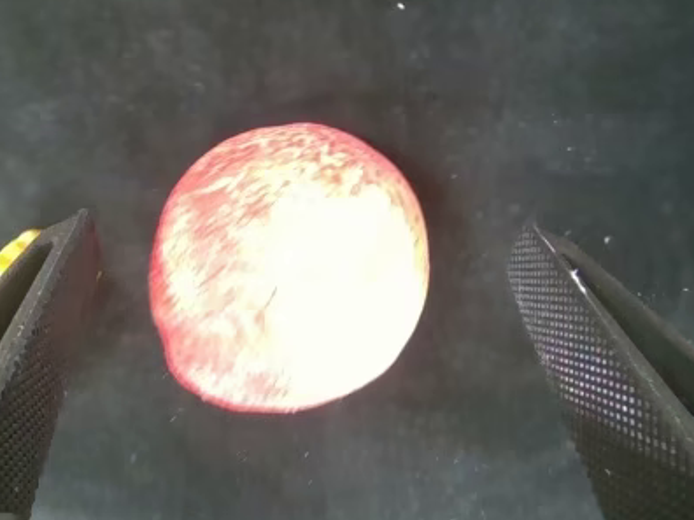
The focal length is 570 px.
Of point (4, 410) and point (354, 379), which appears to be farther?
point (354, 379)

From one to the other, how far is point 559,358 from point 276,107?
0.311 ft

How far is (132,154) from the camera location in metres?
0.16

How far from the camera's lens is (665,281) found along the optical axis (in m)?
0.18

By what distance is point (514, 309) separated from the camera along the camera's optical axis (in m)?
0.18

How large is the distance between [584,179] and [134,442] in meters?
0.17

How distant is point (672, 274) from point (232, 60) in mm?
141

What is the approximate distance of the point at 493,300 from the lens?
183mm

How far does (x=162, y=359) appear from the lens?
0.620ft

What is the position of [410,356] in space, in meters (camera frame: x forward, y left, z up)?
(0.191, -0.020, -0.031)

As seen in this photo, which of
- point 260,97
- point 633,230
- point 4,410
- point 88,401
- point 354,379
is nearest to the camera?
point 4,410

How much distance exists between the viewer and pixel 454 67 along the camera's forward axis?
0.507 feet

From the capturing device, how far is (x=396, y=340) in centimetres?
13.4

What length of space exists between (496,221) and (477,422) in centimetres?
7.3

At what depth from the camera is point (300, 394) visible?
12.7cm

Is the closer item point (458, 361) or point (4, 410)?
point (4, 410)

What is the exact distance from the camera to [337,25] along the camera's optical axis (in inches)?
5.85

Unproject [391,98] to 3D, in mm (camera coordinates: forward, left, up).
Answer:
(157, -11, 43)

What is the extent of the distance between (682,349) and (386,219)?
56 mm

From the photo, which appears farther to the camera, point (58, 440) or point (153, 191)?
point (58, 440)

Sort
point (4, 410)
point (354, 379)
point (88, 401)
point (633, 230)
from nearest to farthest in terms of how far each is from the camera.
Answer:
point (4, 410) < point (354, 379) < point (633, 230) < point (88, 401)

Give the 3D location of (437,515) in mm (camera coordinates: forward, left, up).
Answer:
(221, -33, -97)
